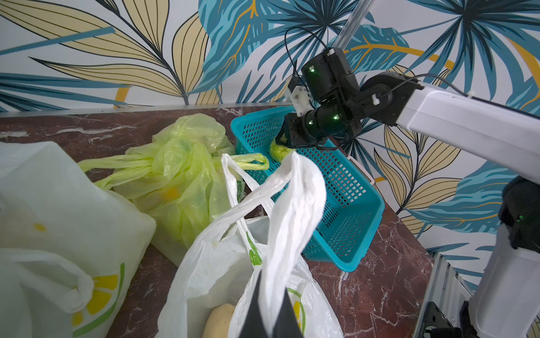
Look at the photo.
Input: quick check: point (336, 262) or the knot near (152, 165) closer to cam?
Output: The knot near (152, 165)
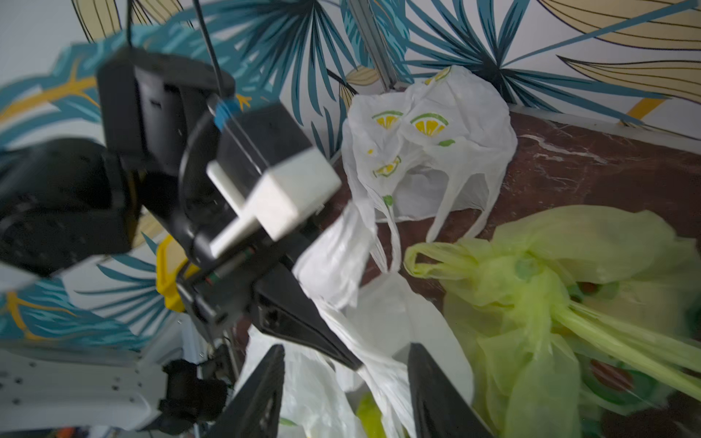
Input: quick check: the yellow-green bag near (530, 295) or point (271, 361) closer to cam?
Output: Point (271, 361)
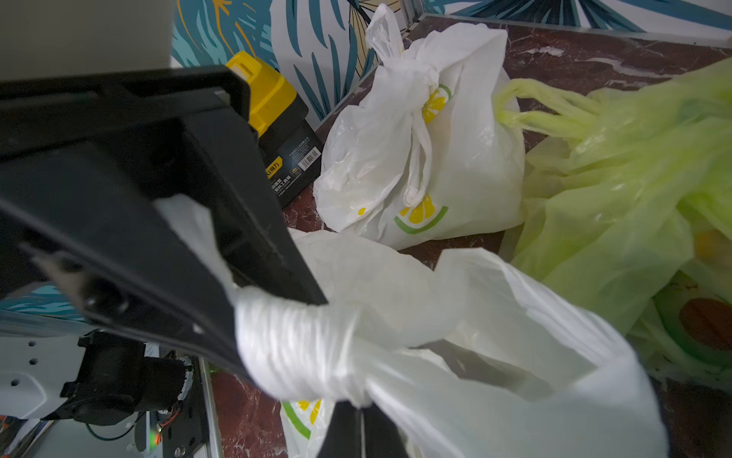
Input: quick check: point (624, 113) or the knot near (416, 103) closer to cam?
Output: Point (624, 113)
